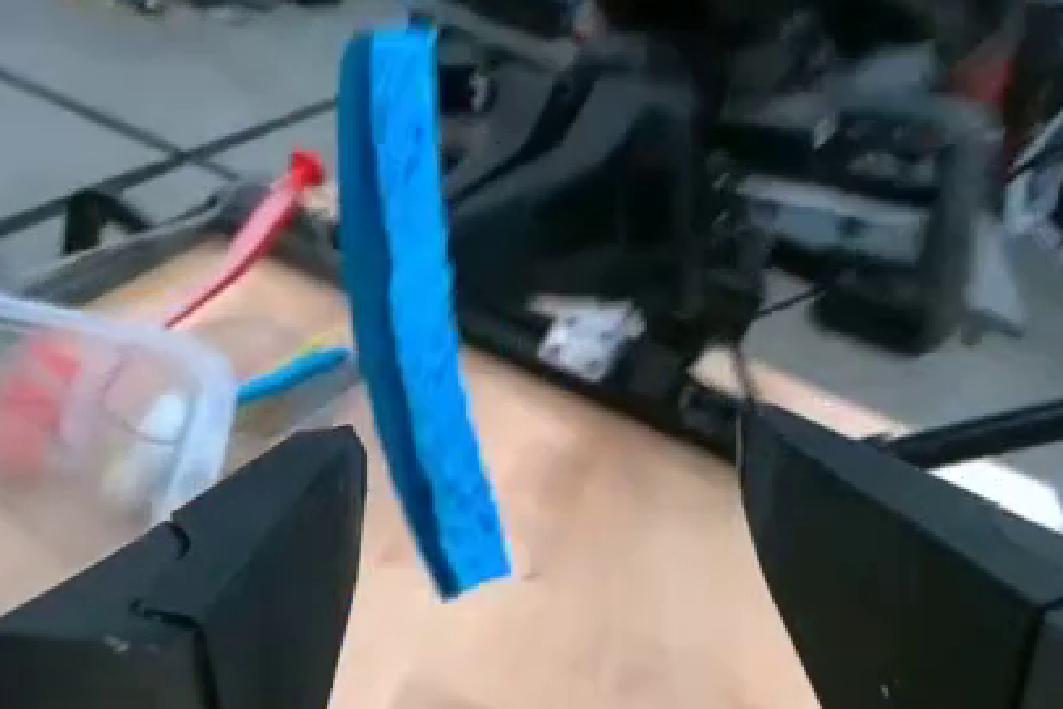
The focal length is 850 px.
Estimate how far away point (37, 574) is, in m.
0.380
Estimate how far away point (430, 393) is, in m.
0.150
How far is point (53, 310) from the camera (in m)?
0.306
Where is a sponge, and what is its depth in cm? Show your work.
Pixel: (409, 307)
Endpoints: (369, 29), (450, 596)
Size in the image = sqrt((450 - 369)^2 + (596 - 29)^2) = 573 px
Real size ≈ 10.2 cm
Distance = focal length * real size / size in the image = 850 * 10.2 / 573 = 15.1 cm
